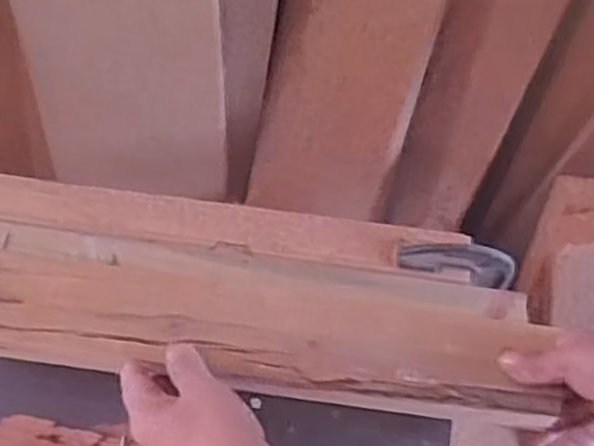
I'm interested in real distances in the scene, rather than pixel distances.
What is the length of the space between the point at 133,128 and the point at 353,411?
1.562 ft

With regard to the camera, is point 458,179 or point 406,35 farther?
point 458,179

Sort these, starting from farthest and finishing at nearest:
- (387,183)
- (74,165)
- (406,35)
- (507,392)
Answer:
(74,165)
(387,183)
(406,35)
(507,392)

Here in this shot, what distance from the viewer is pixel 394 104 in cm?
76.1

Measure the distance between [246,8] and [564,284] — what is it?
0.43 meters

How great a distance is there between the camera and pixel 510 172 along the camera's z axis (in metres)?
0.81

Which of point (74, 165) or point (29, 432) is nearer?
point (29, 432)

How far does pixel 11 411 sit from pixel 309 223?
290 millimetres

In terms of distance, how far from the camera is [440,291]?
23.28 inches

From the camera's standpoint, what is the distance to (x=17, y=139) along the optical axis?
0.97 m

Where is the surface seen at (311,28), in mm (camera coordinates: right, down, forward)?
(16, -214, 786)

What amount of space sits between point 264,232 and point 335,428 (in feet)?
0.56

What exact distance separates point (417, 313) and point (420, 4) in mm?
319

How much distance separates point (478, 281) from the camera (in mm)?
604

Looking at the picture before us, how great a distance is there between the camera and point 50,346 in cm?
57.1

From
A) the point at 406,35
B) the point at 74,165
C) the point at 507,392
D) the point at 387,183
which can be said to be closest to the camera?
the point at 507,392

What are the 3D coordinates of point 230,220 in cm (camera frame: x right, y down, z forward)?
(-5.8, -0.2, 63.0)

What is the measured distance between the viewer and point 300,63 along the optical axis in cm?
81.9

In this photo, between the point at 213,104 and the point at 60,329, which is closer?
the point at 60,329

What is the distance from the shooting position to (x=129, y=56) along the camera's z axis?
827mm

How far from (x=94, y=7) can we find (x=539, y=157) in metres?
0.52

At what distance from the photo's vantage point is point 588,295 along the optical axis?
0.72 m

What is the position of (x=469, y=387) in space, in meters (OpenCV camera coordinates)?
(0.128, 0.122, 0.544)
